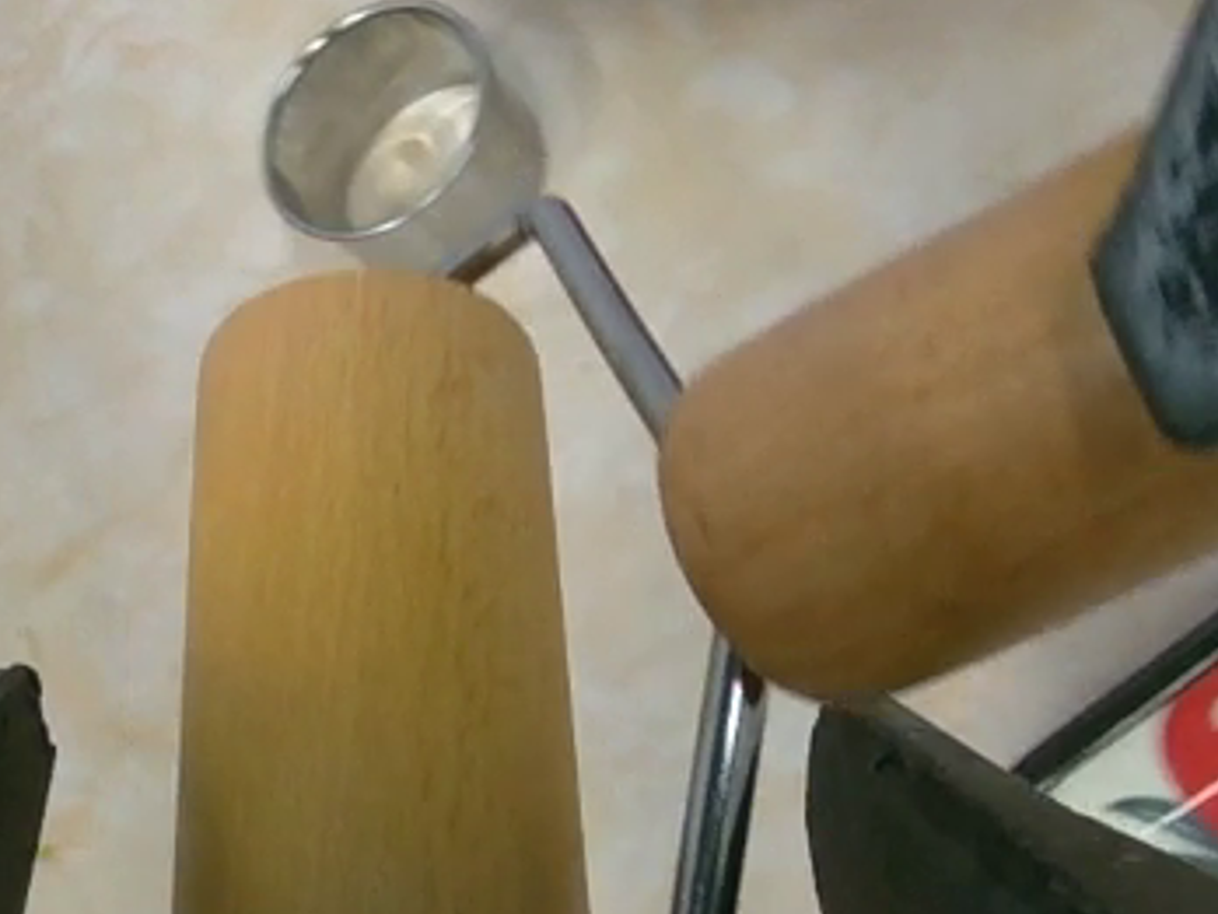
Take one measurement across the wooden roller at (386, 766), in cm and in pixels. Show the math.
True size ≈ 3.6 cm
Endpoints: (180, 766), (572, 766)
Apparent size = 572 - 180 = 392 px
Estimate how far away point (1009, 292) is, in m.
0.09
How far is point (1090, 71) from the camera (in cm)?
30.1
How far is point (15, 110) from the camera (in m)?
0.47
